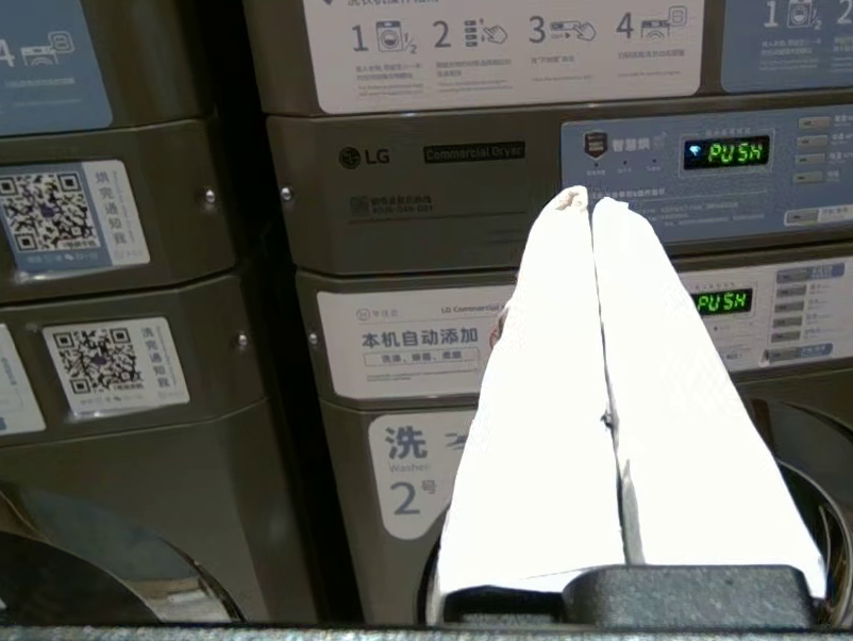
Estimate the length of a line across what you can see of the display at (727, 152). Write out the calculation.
Physical size ≈ 6.9 cm
Edges: (683, 155), (769, 150)
Size in the image = sqrt((769 - 683)^2 + (155 - 150)^2) = 86 px
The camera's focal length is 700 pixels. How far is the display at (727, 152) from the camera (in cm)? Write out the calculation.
Depth = focal length * physical size / size in the image = 700 * 6.9 / 86 = 56.2 cm
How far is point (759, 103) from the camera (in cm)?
53.2
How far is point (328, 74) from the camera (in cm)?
49.5
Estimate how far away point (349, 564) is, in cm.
78.0
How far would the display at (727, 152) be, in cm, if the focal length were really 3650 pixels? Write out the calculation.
Depth = focal length * physical size / size in the image = 3650 * 6.9 / 86 = 292.8 cm
